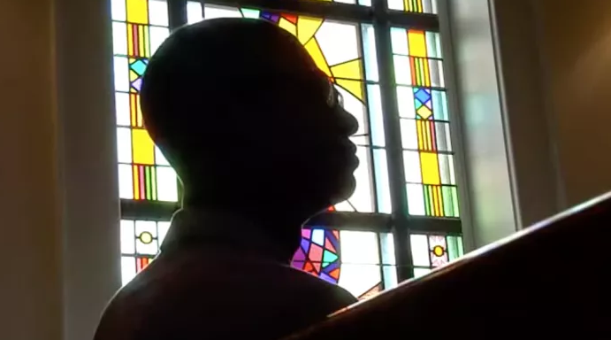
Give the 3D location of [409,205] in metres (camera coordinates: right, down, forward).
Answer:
(0.33, 0.11, 4.03)

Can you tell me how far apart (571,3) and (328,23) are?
2.56 feet

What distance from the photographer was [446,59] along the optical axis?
13.9ft

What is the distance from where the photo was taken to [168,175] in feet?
12.0

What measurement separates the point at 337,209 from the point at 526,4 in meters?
0.91

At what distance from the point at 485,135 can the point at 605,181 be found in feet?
1.30

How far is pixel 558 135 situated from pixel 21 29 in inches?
65.4

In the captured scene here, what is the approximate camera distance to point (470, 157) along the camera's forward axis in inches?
161

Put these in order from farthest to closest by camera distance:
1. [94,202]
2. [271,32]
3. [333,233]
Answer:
[333,233] > [94,202] > [271,32]

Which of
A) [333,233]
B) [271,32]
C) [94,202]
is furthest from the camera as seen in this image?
[333,233]

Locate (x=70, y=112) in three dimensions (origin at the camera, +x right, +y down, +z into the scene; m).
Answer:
(-0.60, -0.15, 3.30)

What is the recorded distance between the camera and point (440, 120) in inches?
166

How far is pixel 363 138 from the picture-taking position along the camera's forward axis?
13.4ft

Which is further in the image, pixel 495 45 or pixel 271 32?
pixel 495 45

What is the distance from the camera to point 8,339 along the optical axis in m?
2.95

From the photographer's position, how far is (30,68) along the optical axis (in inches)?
129

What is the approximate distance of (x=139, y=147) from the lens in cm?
359

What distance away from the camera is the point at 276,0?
411 centimetres

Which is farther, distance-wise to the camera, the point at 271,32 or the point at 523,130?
the point at 523,130

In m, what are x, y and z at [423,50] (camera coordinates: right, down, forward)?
(0.40, -0.40, 4.29)

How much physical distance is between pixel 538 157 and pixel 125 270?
4.41 ft

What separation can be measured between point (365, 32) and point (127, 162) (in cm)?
106

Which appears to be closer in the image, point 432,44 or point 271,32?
point 271,32
